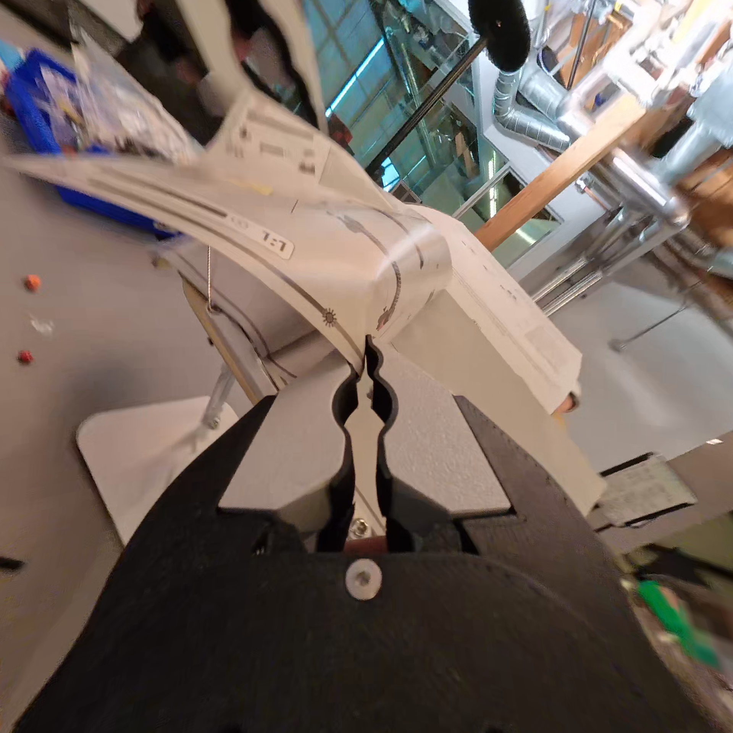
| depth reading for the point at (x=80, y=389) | 1.0 ft |
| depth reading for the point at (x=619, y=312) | 12.3 ft |
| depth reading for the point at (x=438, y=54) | 13.1 ft |
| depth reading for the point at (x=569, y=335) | 13.0 ft |
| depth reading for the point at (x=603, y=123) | 7.0 ft |
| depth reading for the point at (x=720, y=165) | 8.5 ft |
